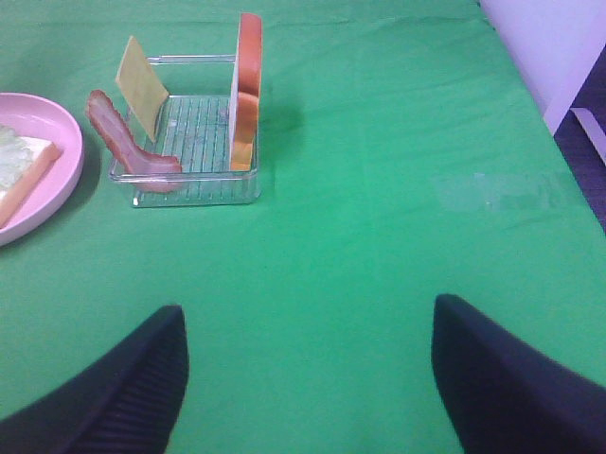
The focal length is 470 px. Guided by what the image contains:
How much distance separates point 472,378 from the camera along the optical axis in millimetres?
97

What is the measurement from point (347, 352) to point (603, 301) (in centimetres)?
22.7

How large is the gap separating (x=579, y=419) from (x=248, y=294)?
350mm

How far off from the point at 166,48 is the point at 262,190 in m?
0.281

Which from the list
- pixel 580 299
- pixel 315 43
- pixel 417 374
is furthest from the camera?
pixel 315 43

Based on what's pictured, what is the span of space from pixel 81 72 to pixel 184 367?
1.880 ft

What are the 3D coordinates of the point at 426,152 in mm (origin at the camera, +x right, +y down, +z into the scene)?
(135, -63, 517)

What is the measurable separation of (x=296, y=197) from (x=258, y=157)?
55 mm

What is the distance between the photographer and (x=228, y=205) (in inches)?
18.28

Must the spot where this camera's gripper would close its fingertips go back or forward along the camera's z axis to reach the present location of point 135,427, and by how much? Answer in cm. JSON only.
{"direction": "back", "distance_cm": 3.4}

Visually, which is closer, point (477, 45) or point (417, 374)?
point (417, 374)

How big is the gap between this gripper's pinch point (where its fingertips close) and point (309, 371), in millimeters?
260

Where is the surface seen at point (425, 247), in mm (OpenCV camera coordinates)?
(114, 35, 439)

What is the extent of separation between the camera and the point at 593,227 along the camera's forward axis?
1.502ft

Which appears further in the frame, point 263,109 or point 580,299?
point 263,109

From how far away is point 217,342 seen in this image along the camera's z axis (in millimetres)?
376

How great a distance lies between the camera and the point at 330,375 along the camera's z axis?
1.186 feet

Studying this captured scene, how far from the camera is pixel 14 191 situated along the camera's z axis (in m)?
0.439

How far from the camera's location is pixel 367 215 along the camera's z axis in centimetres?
46.1

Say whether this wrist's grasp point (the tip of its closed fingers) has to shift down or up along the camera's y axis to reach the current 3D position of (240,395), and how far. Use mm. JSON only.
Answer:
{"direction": "down", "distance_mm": 106}

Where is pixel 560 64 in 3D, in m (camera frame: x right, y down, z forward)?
(0.298, -0.168, 0.554)

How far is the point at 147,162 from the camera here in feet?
1.535

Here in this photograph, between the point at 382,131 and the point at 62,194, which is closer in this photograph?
the point at 62,194

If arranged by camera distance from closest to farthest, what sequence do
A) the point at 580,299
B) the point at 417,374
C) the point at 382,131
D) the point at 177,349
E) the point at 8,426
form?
1. the point at 8,426
2. the point at 177,349
3. the point at 417,374
4. the point at 580,299
5. the point at 382,131

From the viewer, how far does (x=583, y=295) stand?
16.17 inches

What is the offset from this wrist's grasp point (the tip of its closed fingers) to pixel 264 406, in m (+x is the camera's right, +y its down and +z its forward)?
(-0.028, 0.112, 0.226)

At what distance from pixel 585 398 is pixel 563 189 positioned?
47.4cm
